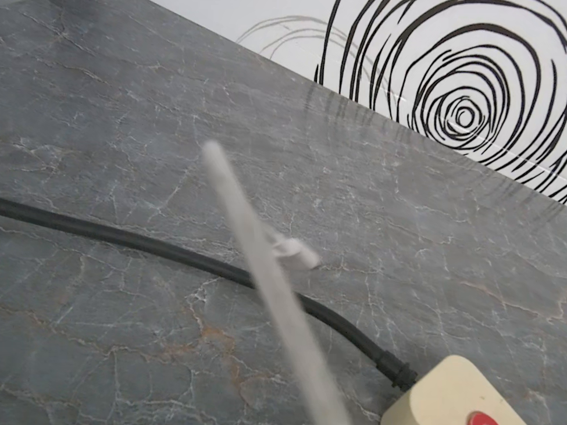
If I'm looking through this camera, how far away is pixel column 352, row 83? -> 0.429 meters
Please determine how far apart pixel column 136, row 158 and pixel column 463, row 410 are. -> 0.221 meters
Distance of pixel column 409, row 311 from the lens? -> 0.220 meters
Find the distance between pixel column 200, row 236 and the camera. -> 0.222 meters
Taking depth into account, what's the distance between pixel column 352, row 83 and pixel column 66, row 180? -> 0.301 meters
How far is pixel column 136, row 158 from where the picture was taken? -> 0.253 meters
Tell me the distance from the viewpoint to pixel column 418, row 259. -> 0.254 meters
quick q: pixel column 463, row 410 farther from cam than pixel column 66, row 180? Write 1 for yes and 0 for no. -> 0
